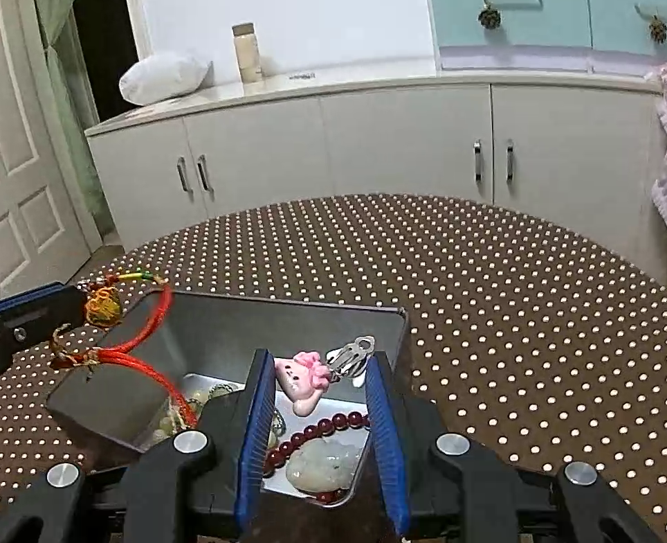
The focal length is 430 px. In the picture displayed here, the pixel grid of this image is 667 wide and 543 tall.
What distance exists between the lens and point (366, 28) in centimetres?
119.1

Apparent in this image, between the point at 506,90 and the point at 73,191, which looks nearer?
the point at 506,90

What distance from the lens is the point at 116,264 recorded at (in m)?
0.409

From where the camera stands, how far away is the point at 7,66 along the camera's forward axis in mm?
1430

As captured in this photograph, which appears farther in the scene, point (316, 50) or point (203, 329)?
point (316, 50)

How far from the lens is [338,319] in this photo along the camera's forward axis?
189 mm

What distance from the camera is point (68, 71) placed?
189.4cm

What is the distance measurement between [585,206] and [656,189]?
7.21 inches

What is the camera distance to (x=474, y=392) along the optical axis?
0.215 meters

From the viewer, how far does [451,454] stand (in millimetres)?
71

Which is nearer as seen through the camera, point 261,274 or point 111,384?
point 111,384

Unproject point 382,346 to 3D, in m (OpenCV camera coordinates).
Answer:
(0.022, 0.033, 0.187)

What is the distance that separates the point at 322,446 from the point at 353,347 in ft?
0.294

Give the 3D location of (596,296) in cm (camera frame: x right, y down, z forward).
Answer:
(18.2, 1.8, 25.7)

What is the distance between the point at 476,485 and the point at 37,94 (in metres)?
2.417

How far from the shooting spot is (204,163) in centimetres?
106.4

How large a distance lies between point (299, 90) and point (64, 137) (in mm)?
1712

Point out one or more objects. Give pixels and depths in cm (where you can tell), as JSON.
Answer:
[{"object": "pink bunny hair clip", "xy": [313, 376], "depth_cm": 12.4}, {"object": "dotted tabletop", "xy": [562, 361], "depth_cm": 21.9}, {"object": "pale jade pendant", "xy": [323, 465], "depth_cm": 18.6}, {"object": "red cord bracelet", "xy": [140, 340]}, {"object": "metal tray", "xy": [292, 319], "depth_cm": 19.8}]
